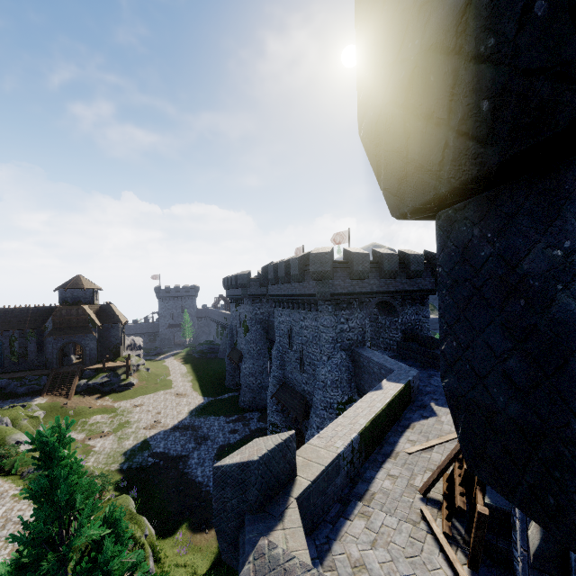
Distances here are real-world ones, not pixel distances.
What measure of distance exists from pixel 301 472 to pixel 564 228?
22.7 feet

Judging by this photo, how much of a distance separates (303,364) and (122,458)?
18.3 m

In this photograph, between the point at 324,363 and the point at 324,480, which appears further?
the point at 324,363

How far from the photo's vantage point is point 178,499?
67.4 ft

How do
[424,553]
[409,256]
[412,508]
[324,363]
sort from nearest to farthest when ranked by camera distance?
[424,553], [412,508], [324,363], [409,256]

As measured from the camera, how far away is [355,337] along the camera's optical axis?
2030 cm

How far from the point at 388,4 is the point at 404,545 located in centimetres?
805

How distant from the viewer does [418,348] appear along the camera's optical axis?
766 inches

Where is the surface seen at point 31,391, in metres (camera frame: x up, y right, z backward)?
(-13.32, -32.81, -36.91)

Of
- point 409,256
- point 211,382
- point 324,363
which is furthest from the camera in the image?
point 211,382

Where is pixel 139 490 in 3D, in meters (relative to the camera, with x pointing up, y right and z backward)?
(-15.19, -11.20, -21.66)

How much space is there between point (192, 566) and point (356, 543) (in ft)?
47.7

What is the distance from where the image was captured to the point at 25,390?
36.7m

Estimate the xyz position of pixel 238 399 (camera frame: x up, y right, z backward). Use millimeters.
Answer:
(-15172, -6695, -39312)

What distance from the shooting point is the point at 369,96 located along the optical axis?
1.96 m

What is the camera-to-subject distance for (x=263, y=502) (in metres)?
5.43

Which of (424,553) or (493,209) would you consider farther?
(424,553)

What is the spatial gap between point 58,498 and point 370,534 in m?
7.02

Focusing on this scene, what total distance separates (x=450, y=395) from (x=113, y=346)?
5536 cm

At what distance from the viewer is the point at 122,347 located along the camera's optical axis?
4909 centimetres

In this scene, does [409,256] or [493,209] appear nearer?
[493,209]

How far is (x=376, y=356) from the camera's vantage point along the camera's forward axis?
17.2m

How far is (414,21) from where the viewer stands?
1441mm
